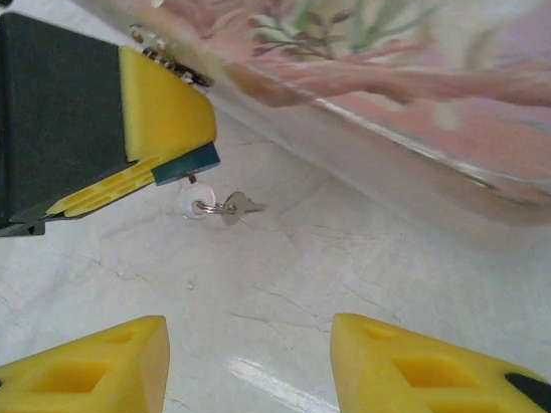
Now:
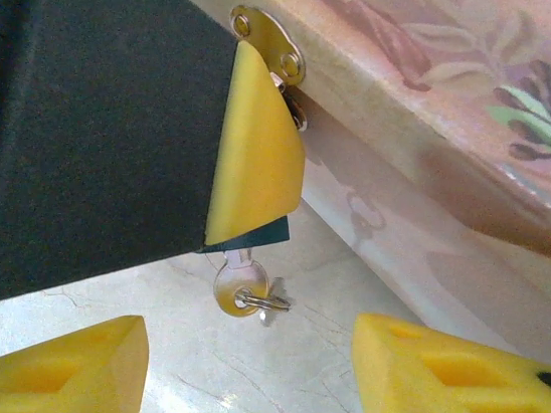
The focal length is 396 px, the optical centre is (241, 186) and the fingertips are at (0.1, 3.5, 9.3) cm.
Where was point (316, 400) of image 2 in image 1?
[340, 298]
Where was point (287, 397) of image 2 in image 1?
[316, 303]
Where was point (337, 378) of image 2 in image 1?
[352, 274]
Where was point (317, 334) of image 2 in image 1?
[327, 244]
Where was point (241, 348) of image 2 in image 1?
[272, 274]
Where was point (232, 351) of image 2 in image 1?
[266, 279]
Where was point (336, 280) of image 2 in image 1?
[330, 197]
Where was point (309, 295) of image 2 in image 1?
[313, 215]
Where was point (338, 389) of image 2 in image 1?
[355, 283]
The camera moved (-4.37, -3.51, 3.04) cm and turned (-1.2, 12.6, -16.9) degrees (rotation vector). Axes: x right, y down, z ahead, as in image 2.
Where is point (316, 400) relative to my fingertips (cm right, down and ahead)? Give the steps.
Same point in image 1: (340, 298)
Lens distortion: small
Corrected for the turn = (340, 298) rotated by (1.2, -12.6, 16.9) degrees = (218, 298)
Shift in y = 298 − 400 = -102 px
Pixels from centre = 298 − 186 = 112 px
Depth = (focal length × move down − pixels from centre × move ahead) / shift = (396 × (-3.51) − 112 × 3.04) / (-102) = (-1389.96 − 340.48) / (-102) = -1730.44 / (-102) = 17.0 cm
Right of the camera = (x − centre x) × depth / focal length = (316 − 241) × 17.0 / 396 = 3.2 cm
Down from the camera = (y − centre y) × depth / focal length = (400 − 186) × 17.0 / 396 = 9.2 cm
Offset = (right, down, depth) − fingertips = (3.2, 9.2, 17.0) − (0.1, 3.5, 9.3) = (3.1, 5.7, 7.7) cm
Would closing now pinch that exact spot? no
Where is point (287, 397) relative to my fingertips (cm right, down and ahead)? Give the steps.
Same point in image 1: (316, 303)
Lens distortion: small
Corrected for the turn = (316, 303) rotated by (1.2, -12.6, 16.9) degrees = (194, 297)
Shift in y = 297 − 397 = -100 px
Pixels from centre = 297 − 186 = 111 px
Depth = (focal length × move down − pixels from centre × move ahead) / shift = (396 × (-3.51) − 111 × 3.04) / (-100) = (-1389.96 − 337.44) / (-100) = -1727.4 / (-100) = 17.3 cm
Right of the camera = (x − centre x) × depth / focal length = (287 − 241) × 17.3 / 396 = 2.0 cm
Down from the camera = (y − centre y) × depth / focal length = (397 − 186) × 17.3 / 396 = 9.2 cm
Offset = (right, down, depth) − fingertips = (2.0, 9.2, 17.3) − (0.1, 3.5, 9.3) = (1.9, 5.7, 8.0) cm
Would closing now pinch that exact spot? no
